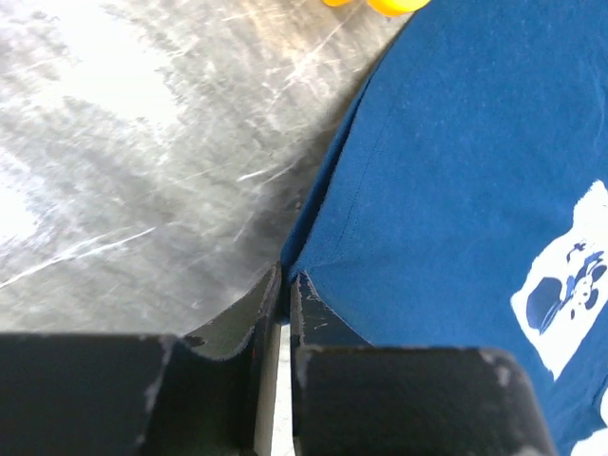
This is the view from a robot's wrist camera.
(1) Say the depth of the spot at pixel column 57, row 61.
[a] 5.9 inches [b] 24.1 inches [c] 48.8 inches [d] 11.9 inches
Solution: a
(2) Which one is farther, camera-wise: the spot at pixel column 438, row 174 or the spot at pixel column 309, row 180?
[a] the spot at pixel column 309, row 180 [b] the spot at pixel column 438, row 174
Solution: b
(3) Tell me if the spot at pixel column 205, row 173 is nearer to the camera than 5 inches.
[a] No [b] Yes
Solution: a
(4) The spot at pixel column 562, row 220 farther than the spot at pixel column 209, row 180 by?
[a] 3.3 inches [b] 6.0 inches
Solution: b
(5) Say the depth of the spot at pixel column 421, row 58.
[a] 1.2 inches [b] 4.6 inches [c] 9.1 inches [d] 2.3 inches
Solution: c
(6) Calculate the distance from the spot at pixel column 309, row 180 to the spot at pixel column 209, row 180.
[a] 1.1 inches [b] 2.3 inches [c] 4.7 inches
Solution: b
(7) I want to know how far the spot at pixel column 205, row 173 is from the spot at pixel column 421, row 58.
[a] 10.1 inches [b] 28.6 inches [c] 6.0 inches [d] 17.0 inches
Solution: c
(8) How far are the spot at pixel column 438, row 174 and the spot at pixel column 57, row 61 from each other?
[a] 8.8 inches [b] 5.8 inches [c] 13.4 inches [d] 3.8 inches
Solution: a
